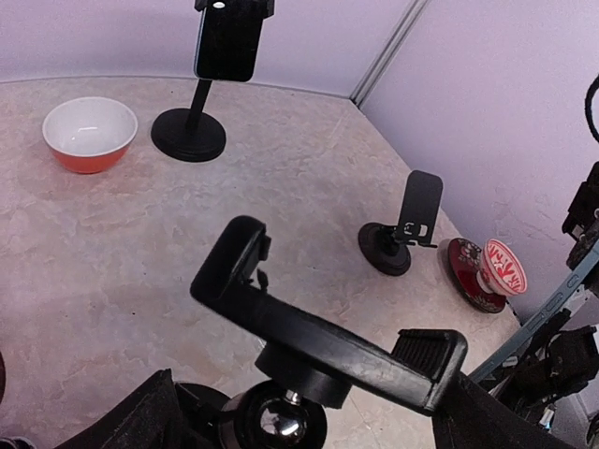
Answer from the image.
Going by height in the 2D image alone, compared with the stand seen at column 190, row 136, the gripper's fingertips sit lower.
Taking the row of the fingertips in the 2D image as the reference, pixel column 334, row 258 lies above it.
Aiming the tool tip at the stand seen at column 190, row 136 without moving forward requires 153 millimeters left and 7 millimeters up.
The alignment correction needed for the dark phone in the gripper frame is 73 millimeters left and 147 millimeters up.
